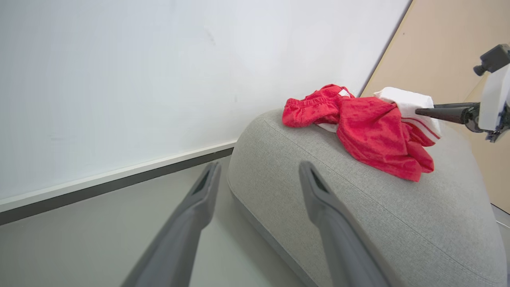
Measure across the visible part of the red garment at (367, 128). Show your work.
Real size ≈ 25.5 cm
Opposite edges: (298, 100), (427, 153)
Apparent size = √((427 - 298)² + (153 - 100)²) = 139 px
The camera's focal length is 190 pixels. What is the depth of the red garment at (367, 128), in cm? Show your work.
Depth = focal length · real size / apparent size = 190 · 25.5 / 139 = 34.9 cm
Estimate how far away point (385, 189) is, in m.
0.323
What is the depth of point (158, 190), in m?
0.594
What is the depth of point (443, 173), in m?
0.373
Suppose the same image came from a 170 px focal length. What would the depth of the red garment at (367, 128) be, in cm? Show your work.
Depth = focal length · real size / apparent size = 170 · 25.5 / 139 = 31.2 cm
